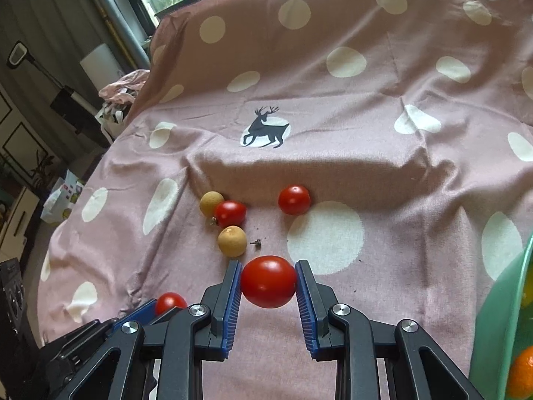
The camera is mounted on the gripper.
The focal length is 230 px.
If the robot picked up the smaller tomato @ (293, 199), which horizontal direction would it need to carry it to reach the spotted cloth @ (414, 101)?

right

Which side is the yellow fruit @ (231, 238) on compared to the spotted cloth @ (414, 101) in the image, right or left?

left

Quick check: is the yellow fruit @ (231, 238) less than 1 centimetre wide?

nope

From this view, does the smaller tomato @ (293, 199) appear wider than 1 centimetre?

yep

